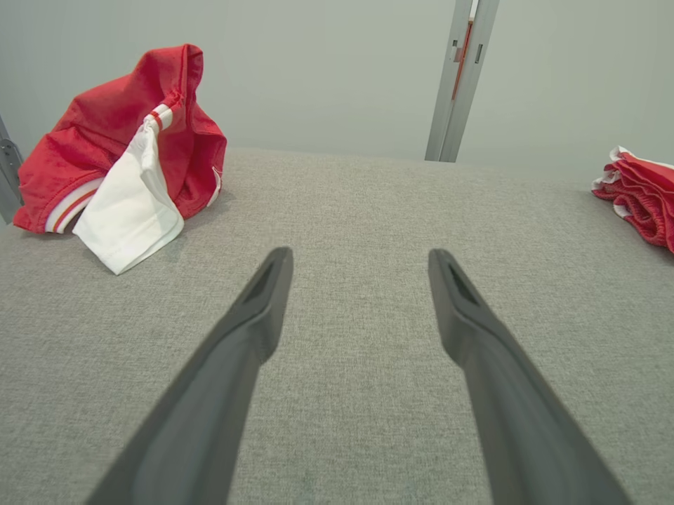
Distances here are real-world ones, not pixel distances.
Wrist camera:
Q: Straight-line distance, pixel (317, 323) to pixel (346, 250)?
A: roughly 78 millimetres
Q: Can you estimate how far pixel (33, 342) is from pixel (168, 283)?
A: roughly 83 millimetres
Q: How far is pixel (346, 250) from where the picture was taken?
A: roughly 285 millimetres
